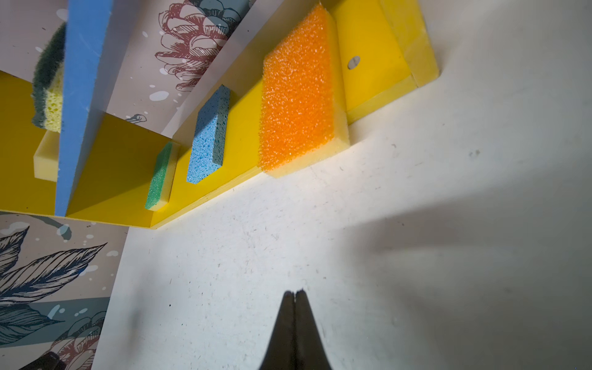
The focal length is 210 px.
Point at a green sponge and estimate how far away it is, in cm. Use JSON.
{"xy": [161, 184], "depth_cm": 37.4}
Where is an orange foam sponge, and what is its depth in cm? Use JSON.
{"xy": [303, 129], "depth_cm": 14.1}
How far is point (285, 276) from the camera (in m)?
0.16
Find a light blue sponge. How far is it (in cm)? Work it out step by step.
Location: (206, 158)
Edges: (203, 179), (218, 88)
Apparent span = √((218 - 203)² + (179 - 88)²) = 92 px
True span ≈ 12.3 cm
Depth = focal length × true span / apparent span = 210 × 12.3 / 92 = 28.1 cm
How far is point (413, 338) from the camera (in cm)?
9.7
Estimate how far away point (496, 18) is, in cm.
10.5
